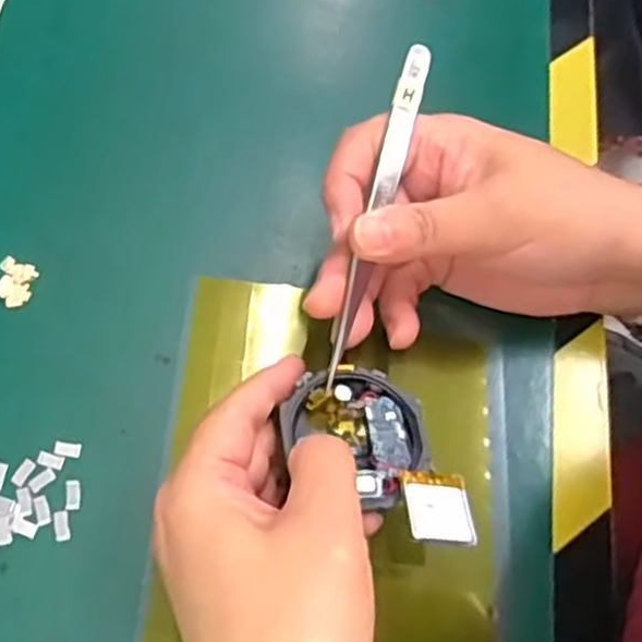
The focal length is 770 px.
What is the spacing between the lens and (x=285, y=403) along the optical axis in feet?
0.925

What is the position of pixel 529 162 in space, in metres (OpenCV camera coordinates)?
(0.072, -0.059, 0.290)

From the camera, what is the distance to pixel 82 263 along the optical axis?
329 millimetres

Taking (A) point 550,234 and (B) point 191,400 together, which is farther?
(B) point 191,400

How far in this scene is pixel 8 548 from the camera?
0.281 metres

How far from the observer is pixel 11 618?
0.898ft

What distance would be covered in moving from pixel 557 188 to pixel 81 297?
193 mm

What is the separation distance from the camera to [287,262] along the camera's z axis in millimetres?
337

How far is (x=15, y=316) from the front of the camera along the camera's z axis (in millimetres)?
313

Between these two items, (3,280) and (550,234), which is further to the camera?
(3,280)

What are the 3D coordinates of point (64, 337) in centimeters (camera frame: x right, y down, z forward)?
(-11.0, 0.7, 31.4)

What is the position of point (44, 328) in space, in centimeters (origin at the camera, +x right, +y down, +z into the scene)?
(-12.0, 0.3, 31.4)

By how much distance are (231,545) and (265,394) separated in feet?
0.213

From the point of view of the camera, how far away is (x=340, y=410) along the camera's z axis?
291 millimetres

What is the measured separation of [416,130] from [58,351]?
170mm

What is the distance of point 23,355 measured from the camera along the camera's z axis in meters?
0.308

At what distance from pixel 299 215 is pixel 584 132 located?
0.146 m

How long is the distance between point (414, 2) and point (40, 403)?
11.15 inches

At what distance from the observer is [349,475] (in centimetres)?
24.3
